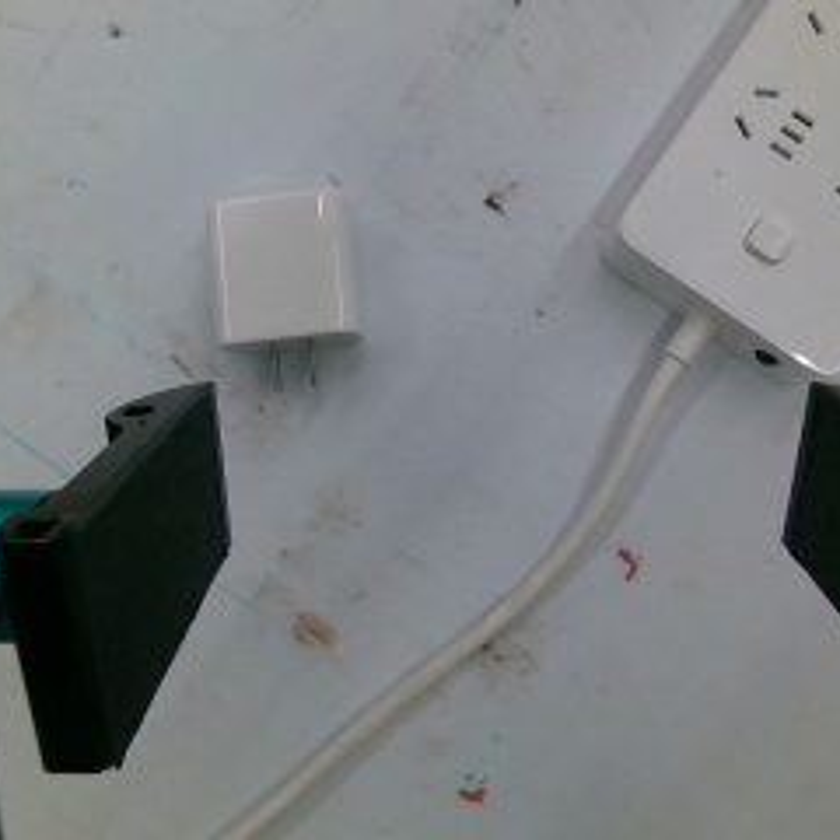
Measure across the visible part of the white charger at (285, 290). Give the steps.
Actual span ≈ 4.6 cm
Edge pixels: (218, 298), (354, 283)
Apparent span = √((354 − 218)² + (298 − 283)²) = 137 px
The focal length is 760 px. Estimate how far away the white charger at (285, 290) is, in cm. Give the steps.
Distance = focal length × actual span ÷ apparent span = 760 × 4.6 ÷ 137 = 25.5 cm
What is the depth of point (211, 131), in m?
0.28
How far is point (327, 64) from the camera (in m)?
0.28
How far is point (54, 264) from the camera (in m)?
0.28
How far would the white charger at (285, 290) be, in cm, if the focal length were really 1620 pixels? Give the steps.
Distance = focal length × actual span ÷ apparent span = 1620 × 4.6 ÷ 137 = 54.4 cm
